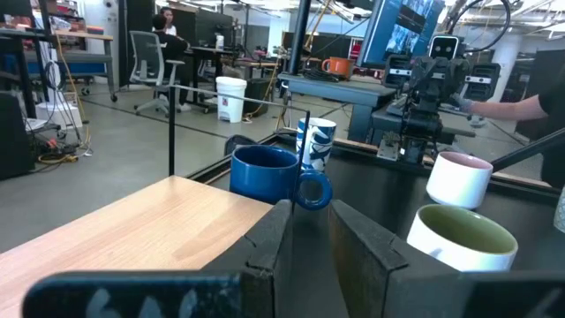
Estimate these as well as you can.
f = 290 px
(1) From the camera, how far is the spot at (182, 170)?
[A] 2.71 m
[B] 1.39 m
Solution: [A]
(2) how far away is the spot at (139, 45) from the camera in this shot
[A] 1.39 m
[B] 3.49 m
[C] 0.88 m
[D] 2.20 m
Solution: [B]
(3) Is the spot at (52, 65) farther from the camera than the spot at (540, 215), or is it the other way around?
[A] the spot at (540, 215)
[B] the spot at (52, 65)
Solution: [B]
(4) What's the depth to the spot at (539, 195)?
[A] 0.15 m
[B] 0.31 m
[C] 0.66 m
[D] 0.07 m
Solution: [C]
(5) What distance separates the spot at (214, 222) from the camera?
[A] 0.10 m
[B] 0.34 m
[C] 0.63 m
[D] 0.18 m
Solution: [B]
